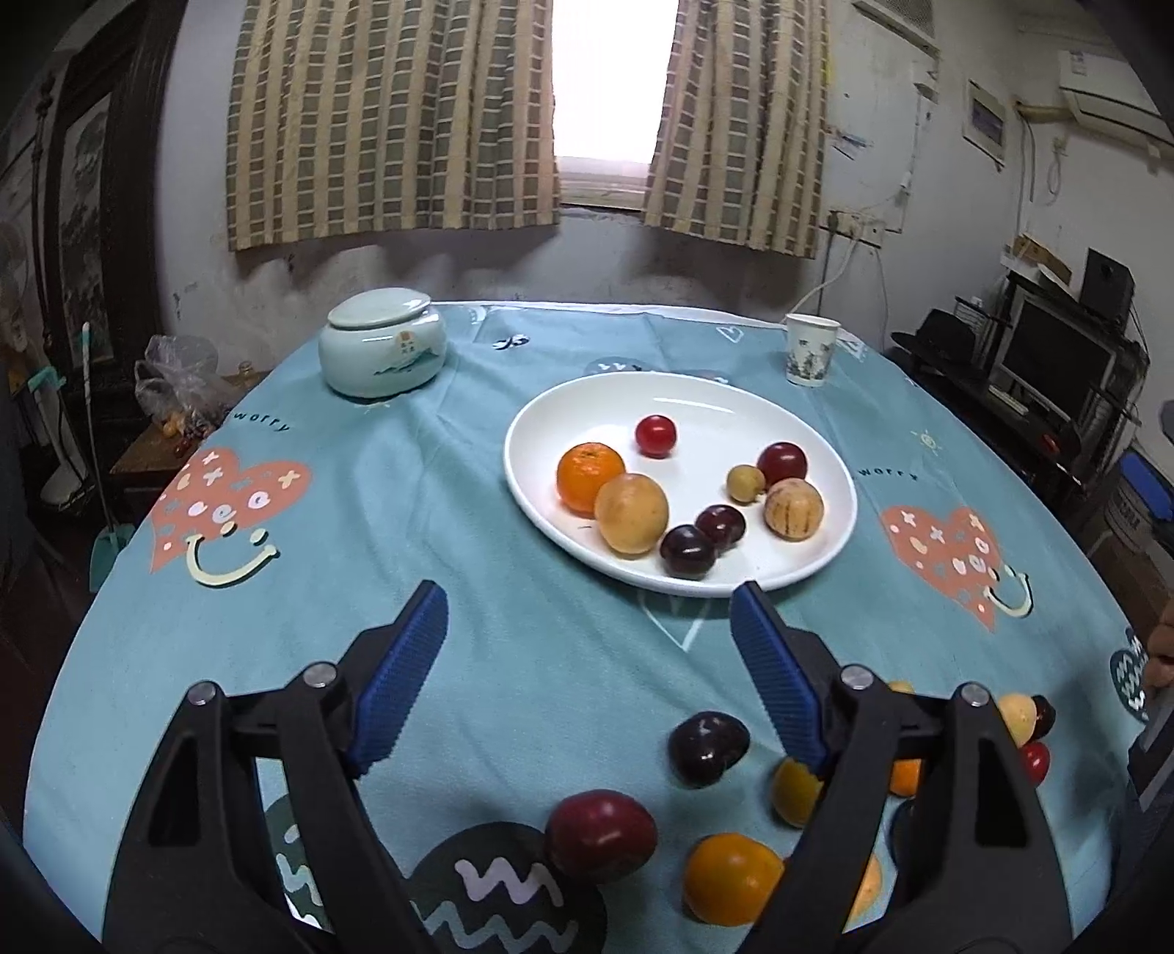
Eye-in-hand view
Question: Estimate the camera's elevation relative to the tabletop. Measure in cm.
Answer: About 19.9 cm.

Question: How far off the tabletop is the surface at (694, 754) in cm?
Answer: About 1.9 cm.

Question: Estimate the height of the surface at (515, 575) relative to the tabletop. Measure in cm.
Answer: About 0.0 cm.

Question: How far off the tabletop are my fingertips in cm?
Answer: About 9.3 cm.

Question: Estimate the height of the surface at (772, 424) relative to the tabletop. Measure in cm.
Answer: About 1.9 cm.

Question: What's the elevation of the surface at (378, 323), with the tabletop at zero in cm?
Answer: About 6.8 cm.

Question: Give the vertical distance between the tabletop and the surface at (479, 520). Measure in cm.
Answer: About 0.0 cm.

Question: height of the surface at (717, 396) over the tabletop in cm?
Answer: About 2.1 cm.

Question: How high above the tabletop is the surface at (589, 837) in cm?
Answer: About 3.1 cm.

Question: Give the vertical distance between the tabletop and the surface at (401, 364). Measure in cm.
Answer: About 3.0 cm.

